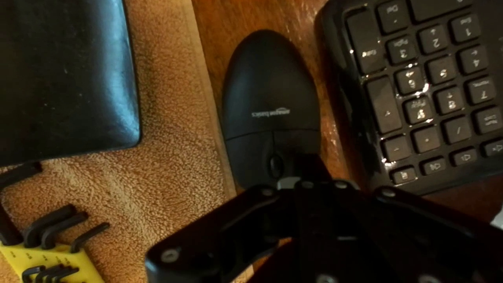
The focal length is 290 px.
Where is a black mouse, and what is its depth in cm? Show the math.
Location: (271, 98)
Edge pixels: (255, 32), (281, 178)
Span in the image = sqrt((281 - 255)**2 + (178 - 32)**2) = 148 px
Actual span ~ 9.3 cm
Distance from the camera = focal length * actual span / span in the image = 290 * 9.3 / 148 = 18.2 cm
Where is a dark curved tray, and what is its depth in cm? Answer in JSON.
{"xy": [67, 78], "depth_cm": 18.0}
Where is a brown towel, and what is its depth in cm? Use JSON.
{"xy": [169, 137], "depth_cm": 19.8}
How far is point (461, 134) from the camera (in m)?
0.175
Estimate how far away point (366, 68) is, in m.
0.173
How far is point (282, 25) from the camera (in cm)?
18.8
